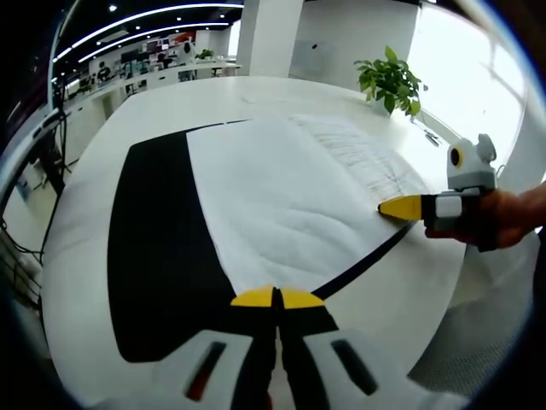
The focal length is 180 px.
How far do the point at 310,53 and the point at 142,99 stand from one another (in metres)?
3.164

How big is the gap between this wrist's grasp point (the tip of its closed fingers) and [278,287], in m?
0.007

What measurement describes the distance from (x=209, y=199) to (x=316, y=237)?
10.9cm

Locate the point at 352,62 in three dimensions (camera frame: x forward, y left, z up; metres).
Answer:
(1.881, -1.175, 2.147)

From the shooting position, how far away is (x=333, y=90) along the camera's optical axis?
33.47 inches

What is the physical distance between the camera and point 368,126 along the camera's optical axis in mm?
441

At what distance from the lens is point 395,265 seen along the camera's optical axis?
14.6cm

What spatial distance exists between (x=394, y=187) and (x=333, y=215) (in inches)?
5.23

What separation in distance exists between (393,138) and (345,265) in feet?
1.595

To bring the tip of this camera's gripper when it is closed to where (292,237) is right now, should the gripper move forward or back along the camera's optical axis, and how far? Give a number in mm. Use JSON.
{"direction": "forward", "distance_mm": 36}

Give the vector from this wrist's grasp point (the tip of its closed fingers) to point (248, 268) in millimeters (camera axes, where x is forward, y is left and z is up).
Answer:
(14, 23, 11)

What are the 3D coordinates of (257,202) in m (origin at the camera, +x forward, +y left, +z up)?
(0.175, 0.017, 0.002)

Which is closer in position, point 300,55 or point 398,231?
point 398,231

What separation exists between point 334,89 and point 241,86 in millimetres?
698

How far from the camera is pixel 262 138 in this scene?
0.265 m

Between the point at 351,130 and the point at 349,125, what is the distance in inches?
1.71

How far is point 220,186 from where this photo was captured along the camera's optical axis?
186mm

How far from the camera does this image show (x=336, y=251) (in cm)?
14.7

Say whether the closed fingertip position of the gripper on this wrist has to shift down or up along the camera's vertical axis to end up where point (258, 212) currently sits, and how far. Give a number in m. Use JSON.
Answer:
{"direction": "up", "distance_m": 0.052}

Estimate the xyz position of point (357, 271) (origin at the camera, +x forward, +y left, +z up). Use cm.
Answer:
(13.9, -7.3, -5.8)

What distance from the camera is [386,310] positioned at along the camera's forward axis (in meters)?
0.114

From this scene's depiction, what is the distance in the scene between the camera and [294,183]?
0.201m

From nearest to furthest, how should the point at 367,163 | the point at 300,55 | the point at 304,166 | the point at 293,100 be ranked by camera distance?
1. the point at 304,166
2. the point at 367,163
3. the point at 293,100
4. the point at 300,55

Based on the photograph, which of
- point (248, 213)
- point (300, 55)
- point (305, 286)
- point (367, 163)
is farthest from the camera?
point (300, 55)

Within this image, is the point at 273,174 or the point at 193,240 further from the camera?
the point at 273,174

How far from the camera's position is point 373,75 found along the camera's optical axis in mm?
606

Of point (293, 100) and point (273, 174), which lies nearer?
point (273, 174)
